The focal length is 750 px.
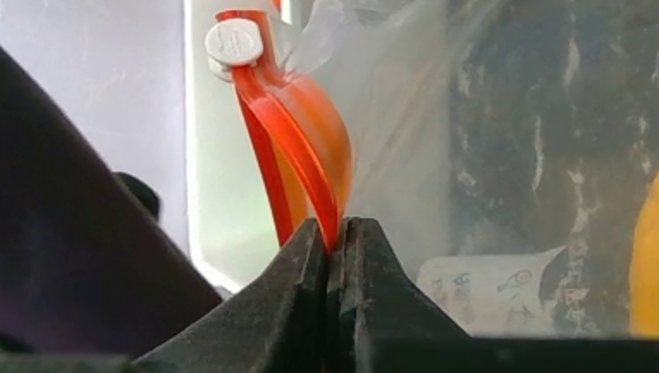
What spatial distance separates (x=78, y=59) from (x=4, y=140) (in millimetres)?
641

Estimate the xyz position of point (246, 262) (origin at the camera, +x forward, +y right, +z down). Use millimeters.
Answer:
(713, -76, 70)

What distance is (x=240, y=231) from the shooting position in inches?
30.76

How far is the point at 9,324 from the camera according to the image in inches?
6.17

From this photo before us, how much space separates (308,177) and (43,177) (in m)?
0.06

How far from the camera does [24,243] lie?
0.496 feet

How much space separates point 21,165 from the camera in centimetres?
14.9

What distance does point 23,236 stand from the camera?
15.1 centimetres

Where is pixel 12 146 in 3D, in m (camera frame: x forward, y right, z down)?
(0.148, -0.061, -0.008)

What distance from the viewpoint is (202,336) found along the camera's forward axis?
9.1cm

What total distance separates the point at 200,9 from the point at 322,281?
66.4 centimetres

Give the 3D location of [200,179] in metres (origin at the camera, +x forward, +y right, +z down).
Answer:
(0.764, -0.129, -0.008)

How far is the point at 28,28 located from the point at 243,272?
31.8cm

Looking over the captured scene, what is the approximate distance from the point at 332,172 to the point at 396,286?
33 millimetres

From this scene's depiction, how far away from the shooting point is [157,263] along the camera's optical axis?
0.17 meters

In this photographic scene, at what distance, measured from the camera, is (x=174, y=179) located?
794 mm

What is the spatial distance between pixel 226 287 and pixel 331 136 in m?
0.55

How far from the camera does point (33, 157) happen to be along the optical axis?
0.15 metres
